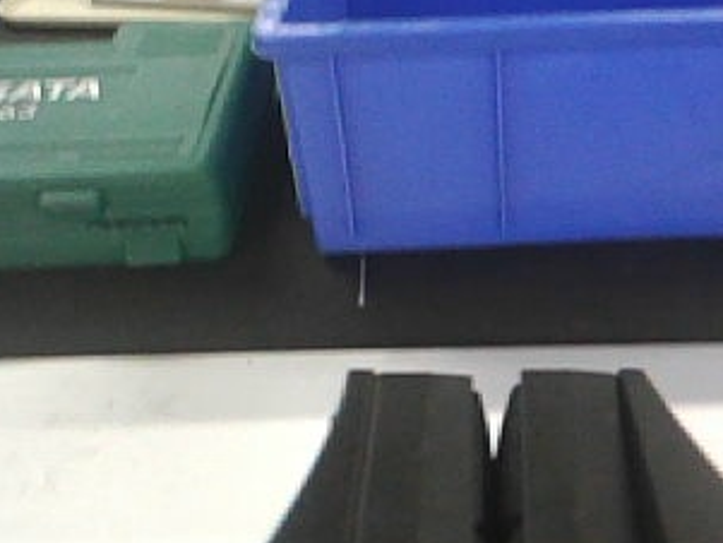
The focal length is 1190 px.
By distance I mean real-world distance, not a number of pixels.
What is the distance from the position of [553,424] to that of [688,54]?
0.621 meters

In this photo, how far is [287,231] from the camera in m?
0.828

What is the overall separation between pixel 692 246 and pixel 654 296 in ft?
0.154

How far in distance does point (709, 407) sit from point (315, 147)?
0.944 ft

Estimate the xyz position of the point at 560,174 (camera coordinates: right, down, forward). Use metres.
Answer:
(0.126, -0.061, 0.745)

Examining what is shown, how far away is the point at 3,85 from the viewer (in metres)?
0.890

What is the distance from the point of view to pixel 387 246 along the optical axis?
79.0 cm

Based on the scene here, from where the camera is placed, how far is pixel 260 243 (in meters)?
0.820

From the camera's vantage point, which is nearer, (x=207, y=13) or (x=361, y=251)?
(x=361, y=251)

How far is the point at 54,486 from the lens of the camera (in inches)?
28.13

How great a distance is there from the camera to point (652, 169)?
2.417 ft

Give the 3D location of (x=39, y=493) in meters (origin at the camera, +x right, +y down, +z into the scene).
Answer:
(-0.177, 0.122, 0.711)

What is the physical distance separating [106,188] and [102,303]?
0.080 meters

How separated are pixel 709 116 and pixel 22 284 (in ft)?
1.507

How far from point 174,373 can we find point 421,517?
0.699 m

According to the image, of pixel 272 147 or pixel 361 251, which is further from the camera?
pixel 272 147

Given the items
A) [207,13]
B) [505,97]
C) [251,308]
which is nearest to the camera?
[505,97]

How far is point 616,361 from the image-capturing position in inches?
29.03

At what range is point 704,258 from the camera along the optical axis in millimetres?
767

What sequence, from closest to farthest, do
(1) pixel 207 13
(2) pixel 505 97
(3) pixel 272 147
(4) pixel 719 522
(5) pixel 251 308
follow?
(4) pixel 719 522, (2) pixel 505 97, (5) pixel 251 308, (3) pixel 272 147, (1) pixel 207 13

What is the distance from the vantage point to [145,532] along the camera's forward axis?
0.678 meters

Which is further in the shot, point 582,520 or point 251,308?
point 251,308

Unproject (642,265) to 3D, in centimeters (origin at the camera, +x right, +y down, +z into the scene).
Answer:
(18.4, -0.3, 77.1)
